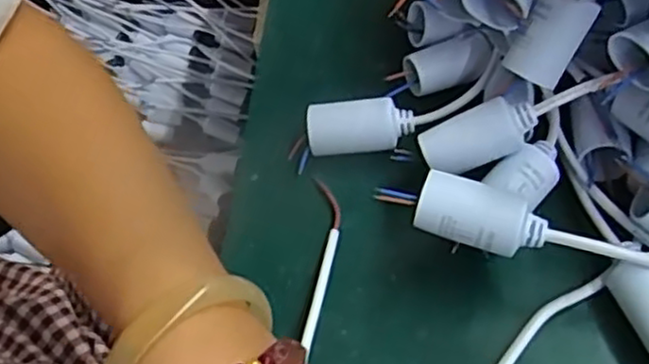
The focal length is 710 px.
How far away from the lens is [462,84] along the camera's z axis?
14.69 inches

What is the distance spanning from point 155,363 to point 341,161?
17.3cm

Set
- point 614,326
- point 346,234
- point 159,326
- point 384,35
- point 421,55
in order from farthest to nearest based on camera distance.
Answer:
point 384,35
point 421,55
point 346,234
point 614,326
point 159,326

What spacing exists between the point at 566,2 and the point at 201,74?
65.8 cm

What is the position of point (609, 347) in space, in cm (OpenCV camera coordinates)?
(11.9, 6.9, 30.0)

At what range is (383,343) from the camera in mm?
305

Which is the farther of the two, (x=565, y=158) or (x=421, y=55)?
(x=421, y=55)

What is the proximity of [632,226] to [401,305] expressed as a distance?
10.8cm

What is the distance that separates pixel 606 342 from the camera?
301mm

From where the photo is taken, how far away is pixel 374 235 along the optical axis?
0.337m

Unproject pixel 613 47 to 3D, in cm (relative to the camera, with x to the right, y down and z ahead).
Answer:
(12.8, -6.0, 31.2)

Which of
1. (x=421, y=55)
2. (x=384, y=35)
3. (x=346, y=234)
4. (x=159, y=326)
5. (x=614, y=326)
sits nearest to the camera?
(x=159, y=326)

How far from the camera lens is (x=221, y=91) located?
89.4 cm

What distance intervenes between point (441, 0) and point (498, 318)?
157mm

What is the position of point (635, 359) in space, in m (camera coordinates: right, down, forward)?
(0.128, 0.073, 0.296)

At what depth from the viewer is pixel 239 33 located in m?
0.920

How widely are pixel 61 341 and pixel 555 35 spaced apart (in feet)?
0.972

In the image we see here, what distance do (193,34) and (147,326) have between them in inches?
30.33

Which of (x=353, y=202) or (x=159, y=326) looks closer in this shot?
(x=159, y=326)

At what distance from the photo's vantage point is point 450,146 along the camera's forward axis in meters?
0.327

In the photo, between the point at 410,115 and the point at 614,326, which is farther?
the point at 410,115

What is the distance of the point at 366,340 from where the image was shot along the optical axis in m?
0.306

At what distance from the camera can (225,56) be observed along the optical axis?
91.4 centimetres
